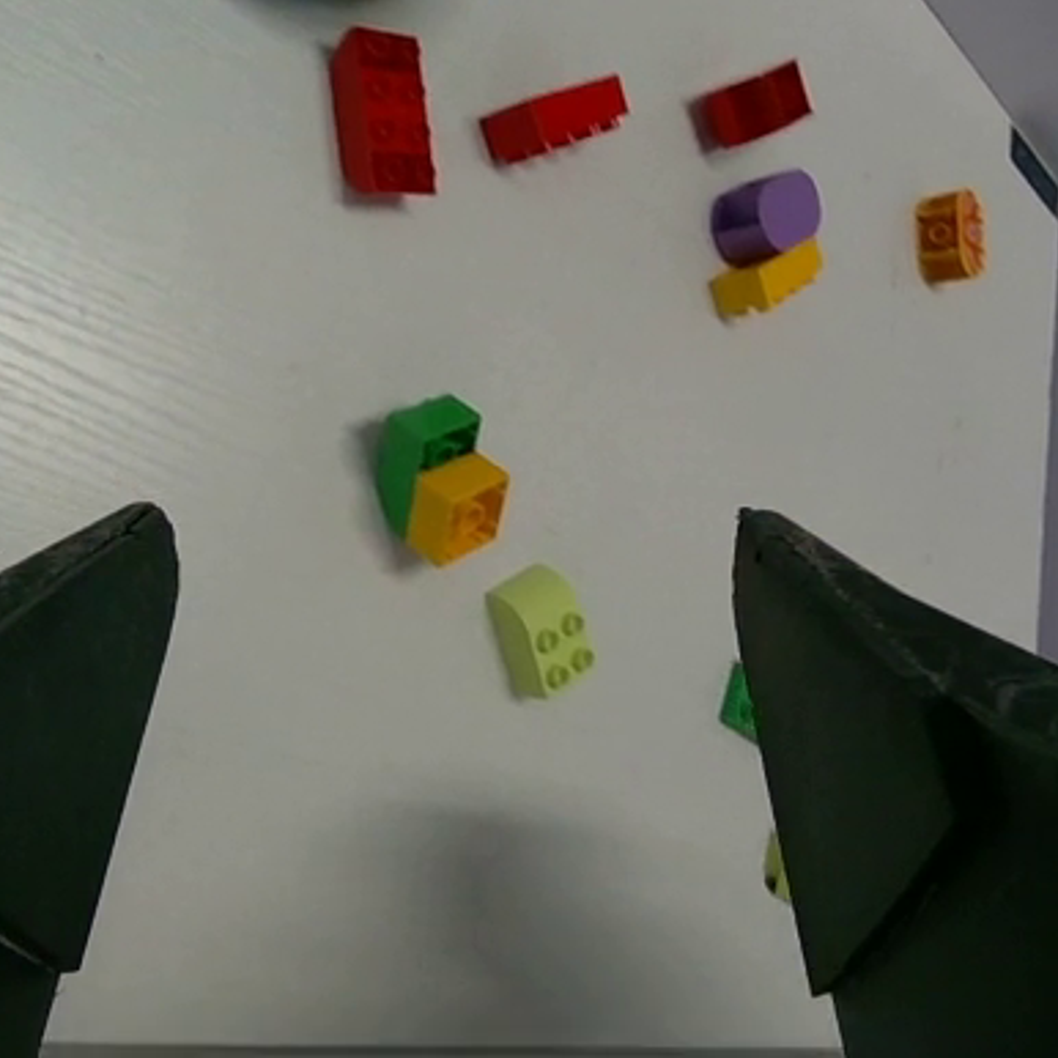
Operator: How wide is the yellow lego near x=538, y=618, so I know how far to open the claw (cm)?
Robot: 3.6
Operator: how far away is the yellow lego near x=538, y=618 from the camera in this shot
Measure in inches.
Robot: 17.5
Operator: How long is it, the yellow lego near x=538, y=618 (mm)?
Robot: 51
